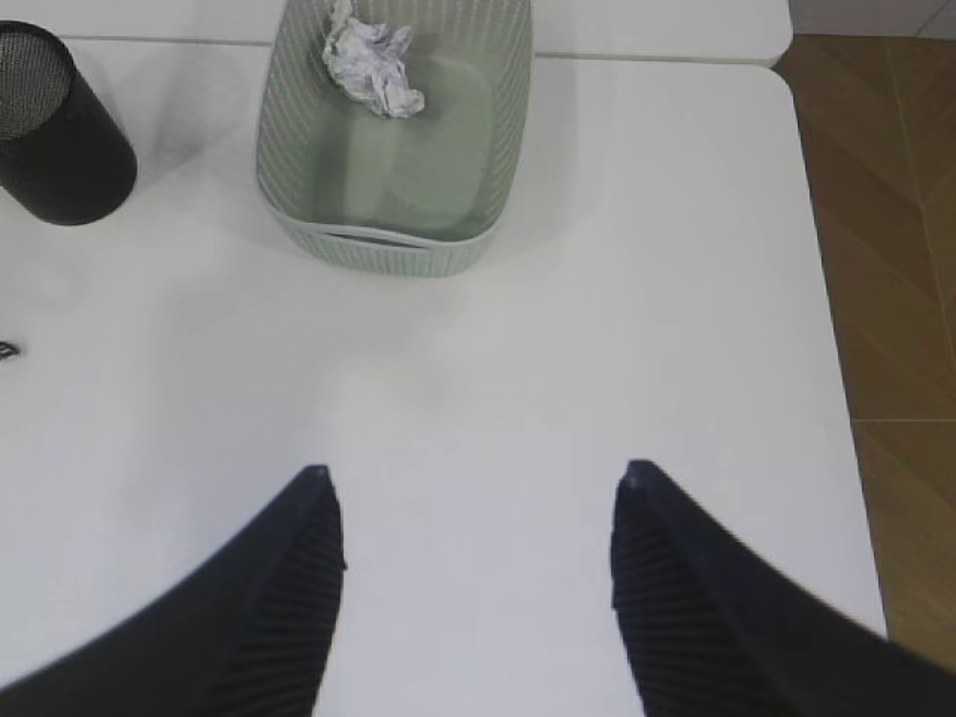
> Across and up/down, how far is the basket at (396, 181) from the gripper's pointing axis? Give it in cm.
left: 4.7cm, down: 4.7cm
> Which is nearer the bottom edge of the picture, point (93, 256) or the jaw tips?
the jaw tips
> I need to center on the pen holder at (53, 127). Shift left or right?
left
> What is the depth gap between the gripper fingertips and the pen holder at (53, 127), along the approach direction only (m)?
approx. 0.325m
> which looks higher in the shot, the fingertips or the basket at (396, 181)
the basket at (396, 181)
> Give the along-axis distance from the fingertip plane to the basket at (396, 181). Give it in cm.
approx. 42.2cm
